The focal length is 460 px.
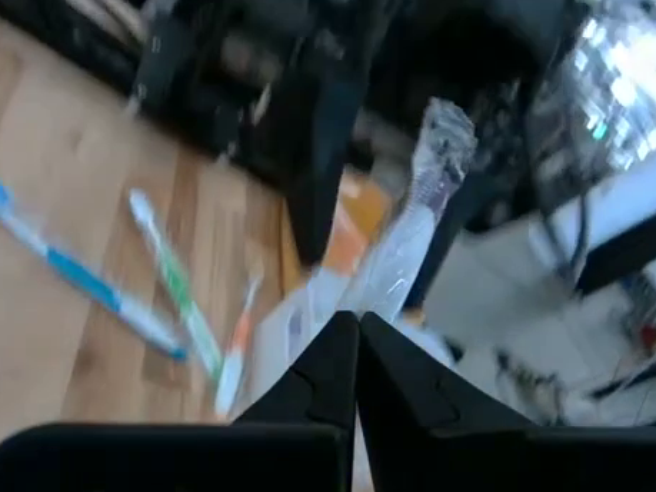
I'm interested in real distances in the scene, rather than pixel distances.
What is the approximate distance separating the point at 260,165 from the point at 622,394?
3.291m

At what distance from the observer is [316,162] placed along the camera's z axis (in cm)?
18.0

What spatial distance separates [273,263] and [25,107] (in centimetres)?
25.9

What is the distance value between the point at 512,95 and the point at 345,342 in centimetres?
17.0

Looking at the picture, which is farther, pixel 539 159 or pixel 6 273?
pixel 6 273

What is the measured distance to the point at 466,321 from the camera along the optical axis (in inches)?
130.39

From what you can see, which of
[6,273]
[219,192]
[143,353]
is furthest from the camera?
[219,192]

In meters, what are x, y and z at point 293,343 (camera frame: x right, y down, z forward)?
(-0.026, 0.072, 0.342)

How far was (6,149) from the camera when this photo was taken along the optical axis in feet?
1.065

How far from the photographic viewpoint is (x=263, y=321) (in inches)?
15.60

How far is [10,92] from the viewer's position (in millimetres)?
357

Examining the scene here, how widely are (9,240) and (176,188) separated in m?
0.172

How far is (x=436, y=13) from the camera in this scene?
0.193m

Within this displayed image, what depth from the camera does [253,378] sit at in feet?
1.205

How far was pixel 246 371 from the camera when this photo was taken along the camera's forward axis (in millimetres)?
368

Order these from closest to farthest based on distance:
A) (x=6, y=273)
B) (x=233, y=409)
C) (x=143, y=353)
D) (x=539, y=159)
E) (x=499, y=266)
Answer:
(x=539, y=159) < (x=6, y=273) < (x=143, y=353) < (x=233, y=409) < (x=499, y=266)

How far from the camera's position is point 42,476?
0.035 metres

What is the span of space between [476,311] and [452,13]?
360.0cm

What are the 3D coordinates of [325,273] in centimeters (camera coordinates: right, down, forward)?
(-0.3, 2.3, 38.4)

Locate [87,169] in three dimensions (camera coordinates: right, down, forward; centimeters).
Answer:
(-19.7, -6.3, 37.2)

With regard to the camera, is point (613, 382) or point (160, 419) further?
point (613, 382)

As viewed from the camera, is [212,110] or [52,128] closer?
[52,128]

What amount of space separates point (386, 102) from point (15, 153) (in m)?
0.280
